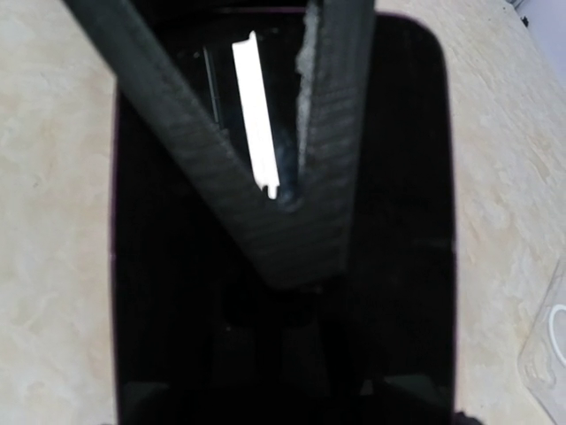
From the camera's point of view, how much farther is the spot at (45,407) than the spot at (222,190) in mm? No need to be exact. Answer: 76 mm.
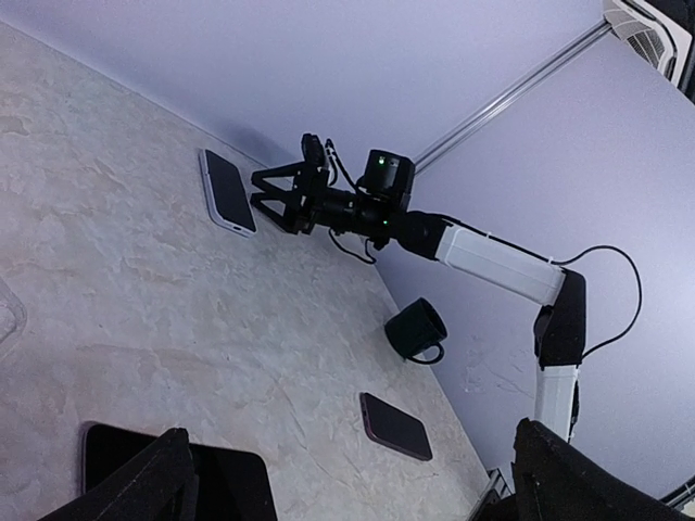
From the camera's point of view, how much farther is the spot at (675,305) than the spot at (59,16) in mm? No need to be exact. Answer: 269 mm.
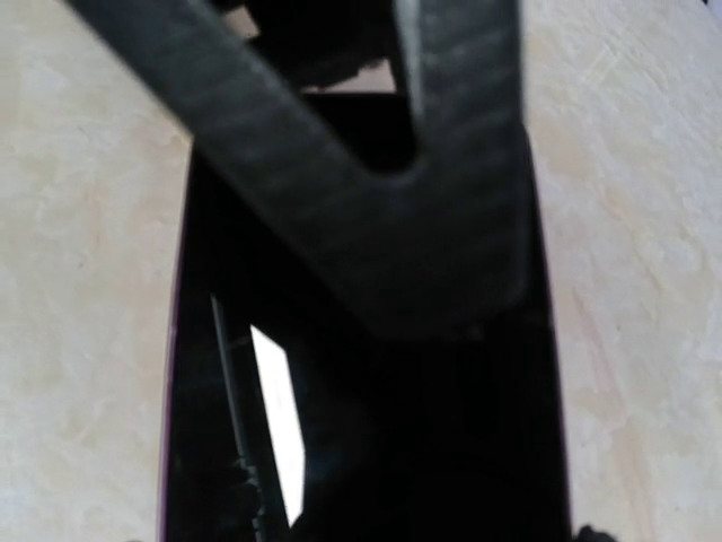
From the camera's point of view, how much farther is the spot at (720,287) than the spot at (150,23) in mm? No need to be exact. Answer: 266 mm.
